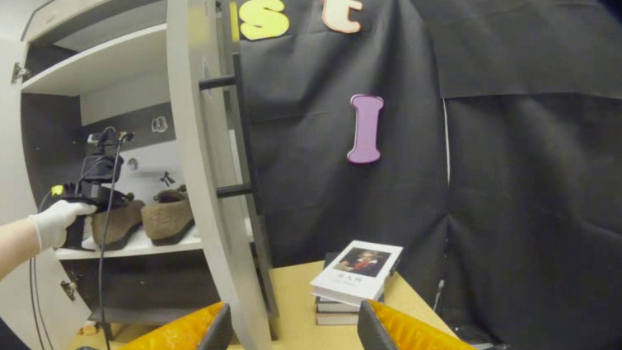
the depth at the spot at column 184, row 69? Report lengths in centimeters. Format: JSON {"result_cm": 14.8}
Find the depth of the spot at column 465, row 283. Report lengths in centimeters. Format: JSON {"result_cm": 96.3}
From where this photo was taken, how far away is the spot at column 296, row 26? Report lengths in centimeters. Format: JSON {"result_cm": 92.1}
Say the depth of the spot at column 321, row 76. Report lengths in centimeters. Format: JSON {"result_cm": 94.4}
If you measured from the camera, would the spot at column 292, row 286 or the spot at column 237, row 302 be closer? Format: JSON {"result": "spot at column 237, row 302"}
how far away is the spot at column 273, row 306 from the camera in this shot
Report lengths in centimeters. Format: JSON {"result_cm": 48.2}
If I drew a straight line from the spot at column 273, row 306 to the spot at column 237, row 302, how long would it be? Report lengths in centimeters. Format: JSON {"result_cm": 35.2}
